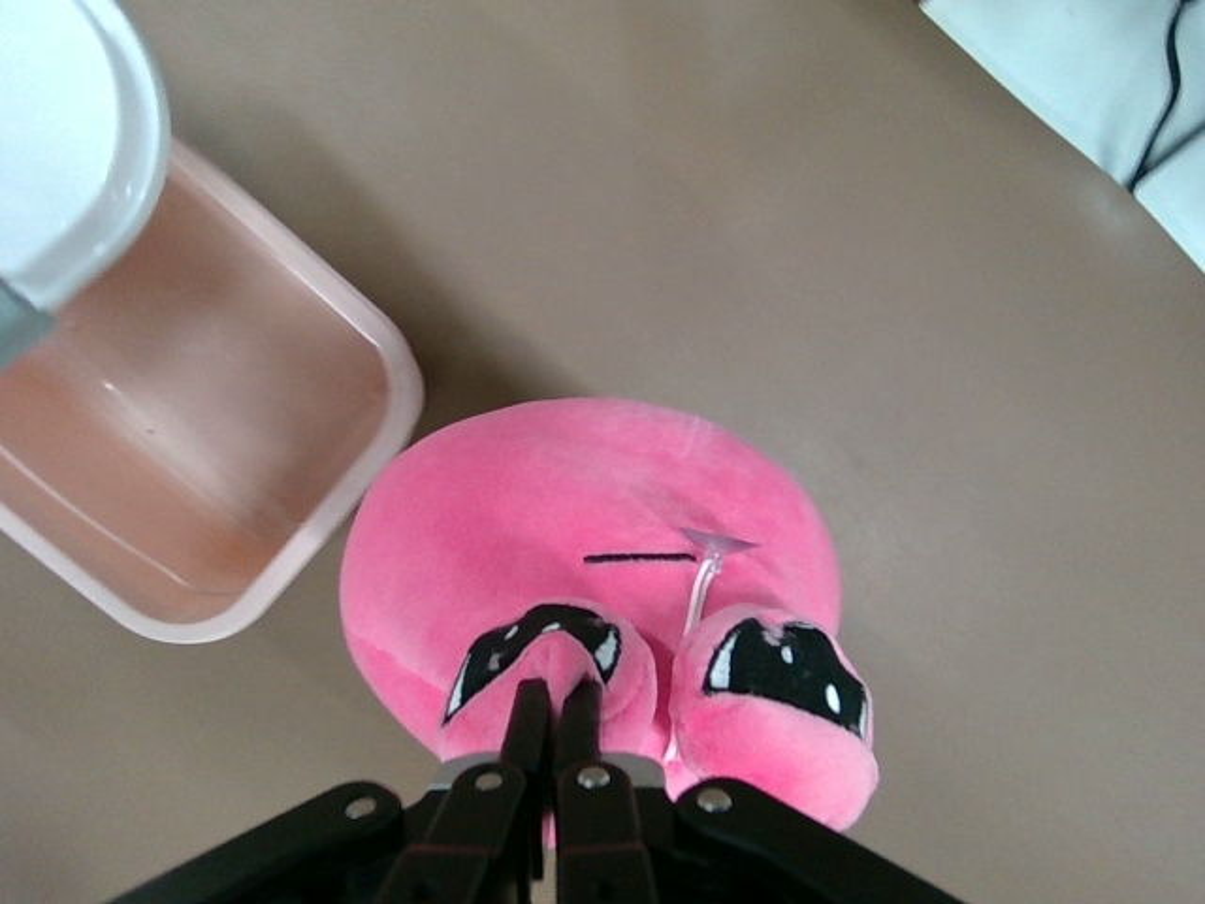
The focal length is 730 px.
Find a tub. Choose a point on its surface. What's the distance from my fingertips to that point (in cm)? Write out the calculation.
Where the fingertips would meet: at (559, 720), depth ≈ 16.4 cm
Tub: at (191, 452), depth ≈ 54.5 cm
Ahead = object depth − fingertip depth = 54.5 − 16.4 = 38.1 cm
Right of the fingertips ≈ -30.2 cm
Down from the fingertips ≈ -6.1 cm
Distance = √(ahead² + right² + down²) = √(38.1² + (-30.2)² + (-6.1)²) = 49.0 cm
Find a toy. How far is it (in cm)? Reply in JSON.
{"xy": [565, 530], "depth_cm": 21.1}
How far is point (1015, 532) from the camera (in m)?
0.56
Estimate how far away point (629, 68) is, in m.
0.53
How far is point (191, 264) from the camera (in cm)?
53.4
